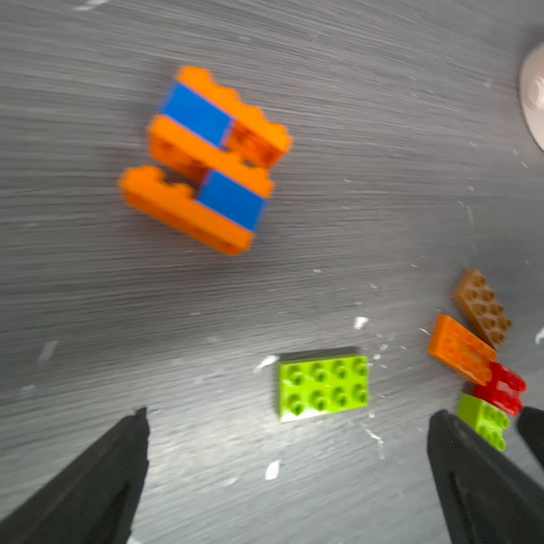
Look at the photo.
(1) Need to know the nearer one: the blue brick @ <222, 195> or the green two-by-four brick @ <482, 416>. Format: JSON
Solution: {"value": "blue brick"}
